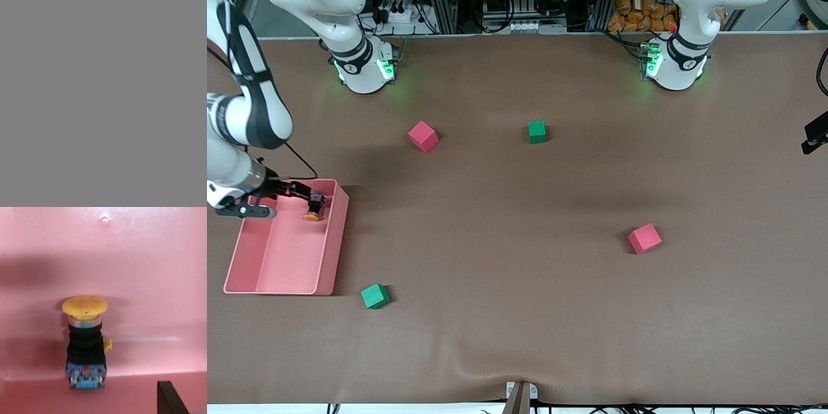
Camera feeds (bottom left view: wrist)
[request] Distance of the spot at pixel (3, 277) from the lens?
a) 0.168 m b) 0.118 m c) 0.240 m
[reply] c
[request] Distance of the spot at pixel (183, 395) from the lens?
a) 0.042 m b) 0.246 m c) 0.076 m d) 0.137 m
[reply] b
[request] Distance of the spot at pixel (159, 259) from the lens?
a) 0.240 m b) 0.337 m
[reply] a
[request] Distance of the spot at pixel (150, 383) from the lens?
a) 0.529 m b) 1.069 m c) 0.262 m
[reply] c
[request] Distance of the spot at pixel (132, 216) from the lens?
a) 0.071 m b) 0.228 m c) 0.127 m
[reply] b
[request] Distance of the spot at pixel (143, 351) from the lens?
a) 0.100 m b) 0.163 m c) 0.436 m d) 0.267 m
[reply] d
